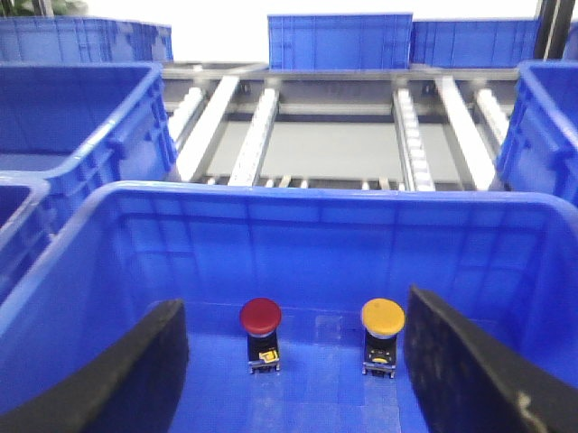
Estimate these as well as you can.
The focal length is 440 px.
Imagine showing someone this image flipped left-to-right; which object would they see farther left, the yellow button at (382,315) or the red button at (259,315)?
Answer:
the yellow button
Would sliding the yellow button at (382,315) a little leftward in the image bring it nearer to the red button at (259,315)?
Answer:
yes
